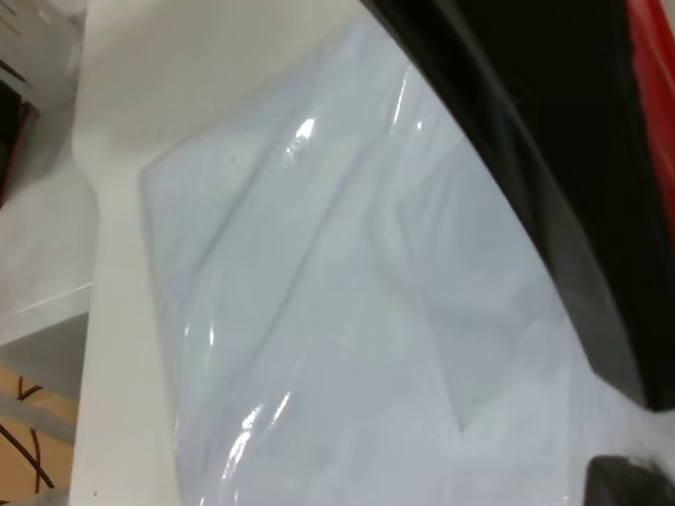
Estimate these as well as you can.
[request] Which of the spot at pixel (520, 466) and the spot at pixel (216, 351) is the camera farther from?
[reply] the spot at pixel (216, 351)
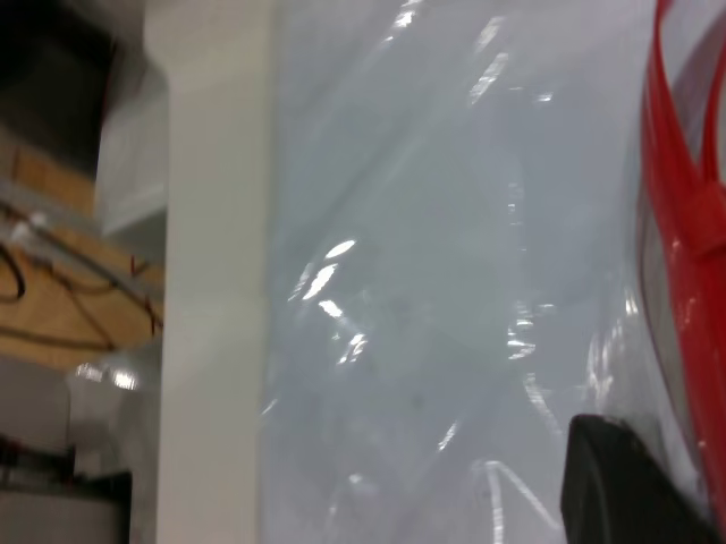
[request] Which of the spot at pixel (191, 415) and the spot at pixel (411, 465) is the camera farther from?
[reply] the spot at pixel (191, 415)
